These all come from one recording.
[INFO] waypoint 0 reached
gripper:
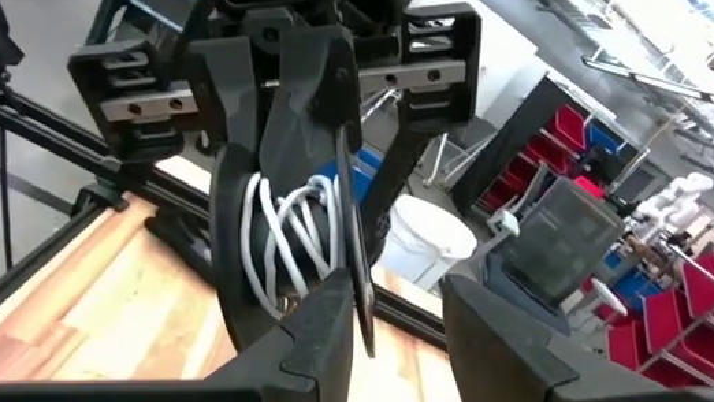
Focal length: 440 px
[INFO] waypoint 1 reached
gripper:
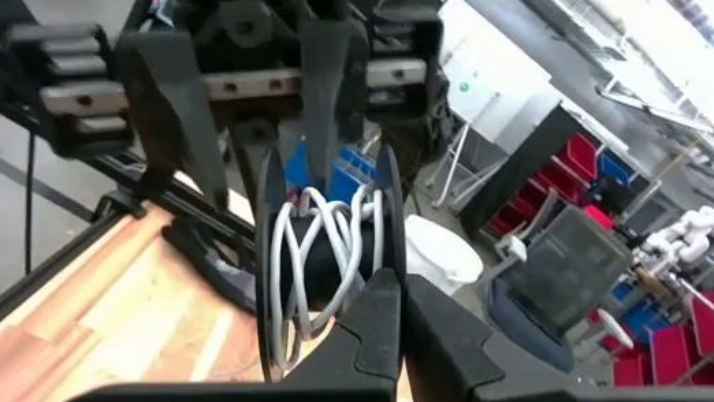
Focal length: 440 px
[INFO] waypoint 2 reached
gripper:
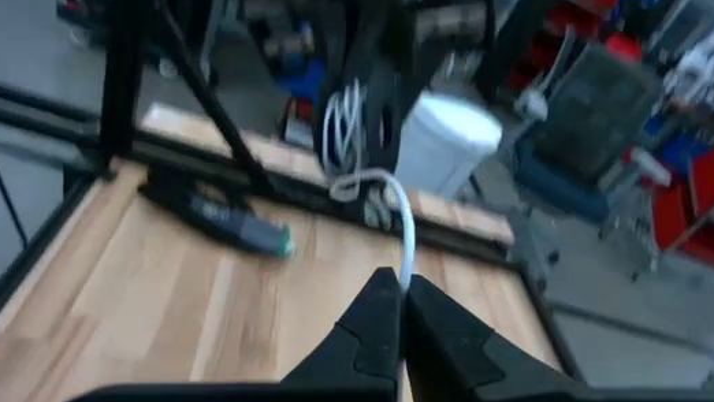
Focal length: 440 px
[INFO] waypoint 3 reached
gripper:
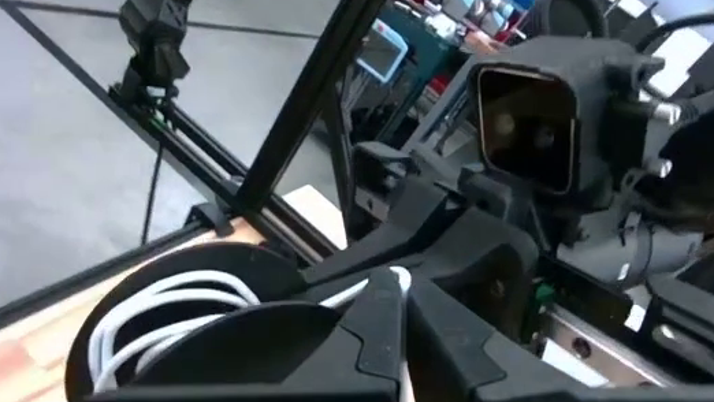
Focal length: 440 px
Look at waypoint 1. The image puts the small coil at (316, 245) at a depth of 0.12 m.
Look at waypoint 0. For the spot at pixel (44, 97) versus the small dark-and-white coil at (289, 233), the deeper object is the spot at pixel (44, 97).
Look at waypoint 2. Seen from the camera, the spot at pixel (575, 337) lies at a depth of 2.12 m.
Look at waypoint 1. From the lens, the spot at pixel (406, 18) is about 0.21 m away.
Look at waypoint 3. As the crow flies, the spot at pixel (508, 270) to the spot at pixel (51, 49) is 2.40 m.
